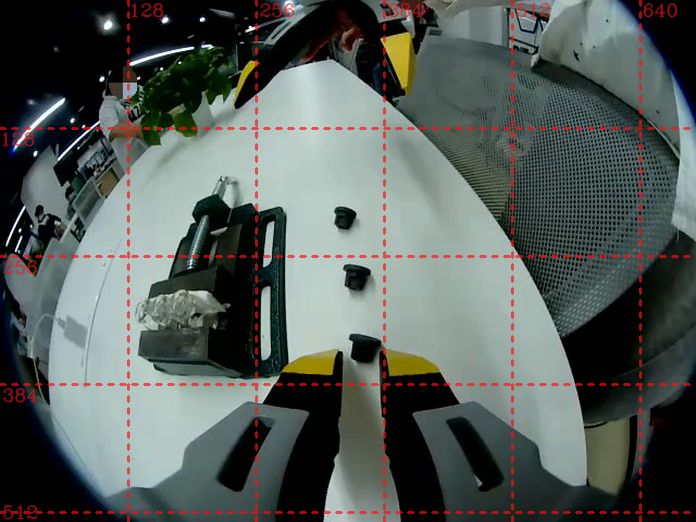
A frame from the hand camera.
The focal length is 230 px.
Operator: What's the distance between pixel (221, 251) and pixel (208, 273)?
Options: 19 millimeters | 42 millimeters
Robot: 42 millimeters
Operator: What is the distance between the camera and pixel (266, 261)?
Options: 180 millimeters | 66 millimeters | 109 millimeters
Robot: 180 millimeters
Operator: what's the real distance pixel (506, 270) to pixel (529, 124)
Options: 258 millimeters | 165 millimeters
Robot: 165 millimeters
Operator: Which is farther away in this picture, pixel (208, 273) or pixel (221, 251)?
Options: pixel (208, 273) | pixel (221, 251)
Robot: pixel (221, 251)
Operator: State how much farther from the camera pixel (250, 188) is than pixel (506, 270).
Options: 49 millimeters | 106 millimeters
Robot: 106 millimeters
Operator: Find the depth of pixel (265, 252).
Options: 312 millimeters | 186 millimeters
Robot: 186 millimeters
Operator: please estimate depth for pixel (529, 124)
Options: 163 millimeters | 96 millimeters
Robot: 163 millimeters
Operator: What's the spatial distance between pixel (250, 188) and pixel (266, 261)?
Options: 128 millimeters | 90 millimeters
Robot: 128 millimeters
